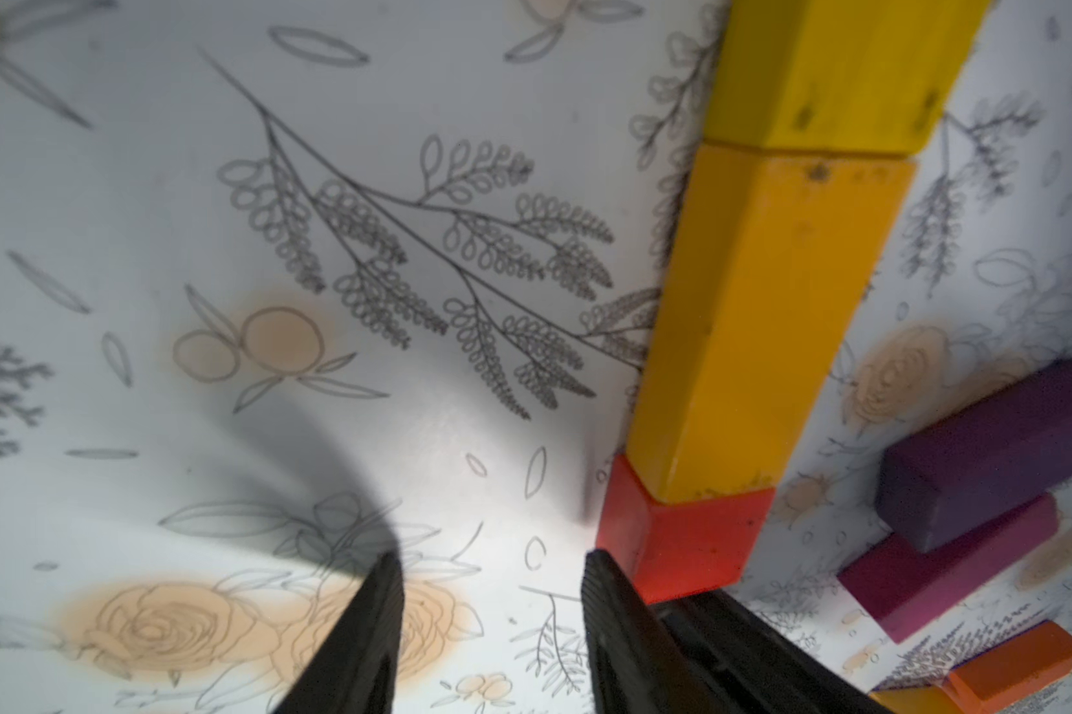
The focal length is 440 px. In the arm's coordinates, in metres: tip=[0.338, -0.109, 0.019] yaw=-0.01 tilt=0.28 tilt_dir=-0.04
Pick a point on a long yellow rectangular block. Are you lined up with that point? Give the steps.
Long yellow rectangular block: pixel (848, 39)
Spot straight below the gripper: (482, 551)
Error right in the picture ~ 0.042 m
Error up in the picture ~ 0.092 m
Picture right, in the arm's axes = (cos(yaw), sin(yaw)) = (cos(-0.01), sin(-0.01)) = (1.000, -0.010)
Picture up, in the arm's axes = (-sin(yaw), cos(yaw)) = (0.010, 1.000)
Move = error right * picture right + error up * picture up = 0.042 * (1.000, -0.010) + 0.092 * (0.010, 1.000) = (0.043, 0.092) m
New position = tip + move = (0.338, -0.109) + (0.043, 0.092) = (0.381, -0.017) m
Length of the move = sqrt(0.043**2 + 0.092**2) = 0.102 m
Lined up (within 0.02 m)? 0.102 >= 0.02, so no
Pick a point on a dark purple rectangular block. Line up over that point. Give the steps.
Dark purple rectangular block: pixel (995, 448)
Spot straight below the gripper: (482, 551)
Error right in the picture ~ 0.132 m
Error up in the picture ~ 0.010 m
Picture right, in the arm's axes = (cos(yaw), sin(yaw)) = (cos(-0.01), sin(-0.01)) = (1.000, -0.010)
Picture up, in the arm's axes = (-sin(yaw), cos(yaw)) = (0.010, 1.000)
Move = error right * picture right + error up * picture up = 0.132 * (1.000, -0.010) + 0.010 * (0.010, 1.000) = (0.132, 0.009) m
New position = tip + move = (0.338, -0.109) + (0.132, 0.009) = (0.470, -0.100) m
Length of the move = sqrt(0.132**2 + 0.009**2) = 0.132 m
Already lined up (within 0.02 m)? 0.132 >= 0.02, so no
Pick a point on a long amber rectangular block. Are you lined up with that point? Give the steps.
Long amber rectangular block: pixel (768, 286)
Spot straight below the gripper: (482, 551)
Error right in the picture ~ 0.040 m
Error up in the picture ~ 0.062 m
Picture right, in the arm's axes = (cos(yaw), sin(yaw)) = (cos(-0.01), sin(-0.01)) = (1.000, -0.010)
Picture up, in the arm's axes = (-sin(yaw), cos(yaw)) = (0.010, 1.000)
Move = error right * picture right + error up * picture up = 0.040 * (1.000, -0.010) + 0.062 * (0.010, 1.000) = (0.041, 0.062) m
New position = tip + move = (0.338, -0.109) + (0.041, 0.062) = (0.379, -0.047) m
Length of the move = sqrt(0.041**2 + 0.062**2) = 0.074 m
Lined up (within 0.02 m)? 0.074 >= 0.02, so no
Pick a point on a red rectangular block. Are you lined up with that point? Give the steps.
Red rectangular block: pixel (686, 536)
Spot straight below the gripper: (482, 551)
Error right in the picture ~ 0.039 m
Error up in the picture ~ 0.010 m
Picture right, in the arm's axes = (cos(yaw), sin(yaw)) = (cos(-0.01), sin(-0.01)) = (1.000, -0.010)
Picture up, in the arm's axes = (-sin(yaw), cos(yaw)) = (0.010, 1.000)
Move = error right * picture right + error up * picture up = 0.039 * (1.000, -0.010) + 0.010 * (0.010, 1.000) = (0.039, 0.010) m
New position = tip + move = (0.338, -0.109) + (0.039, 0.010) = (0.377, -0.099) m
Length of the move = sqrt(0.039**2 + 0.010**2) = 0.040 m
Lined up (within 0.02 m)? 0.040 >= 0.02, so no
